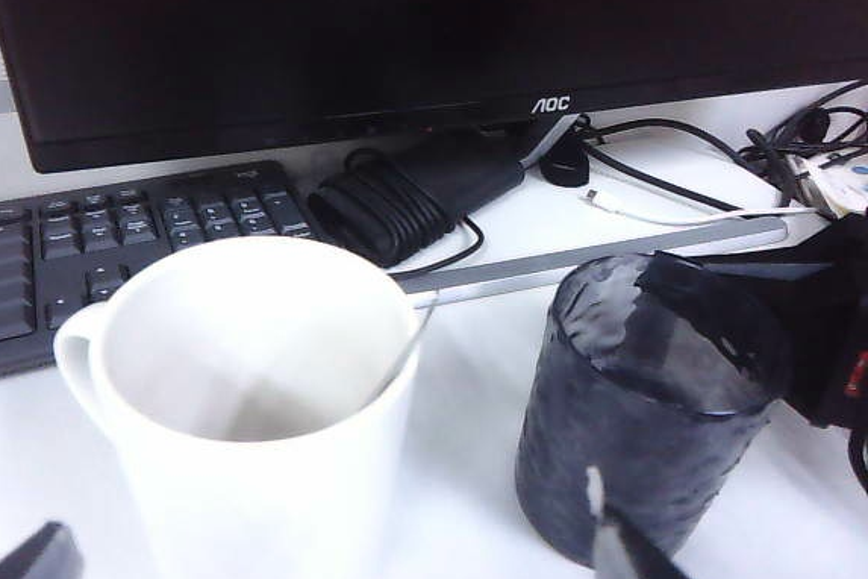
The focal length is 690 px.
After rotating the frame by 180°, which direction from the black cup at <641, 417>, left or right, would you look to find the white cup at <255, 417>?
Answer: Right.
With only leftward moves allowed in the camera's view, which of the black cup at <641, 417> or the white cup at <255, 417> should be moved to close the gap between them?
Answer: The black cup.
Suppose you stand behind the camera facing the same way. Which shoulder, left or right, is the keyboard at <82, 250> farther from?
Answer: Right.
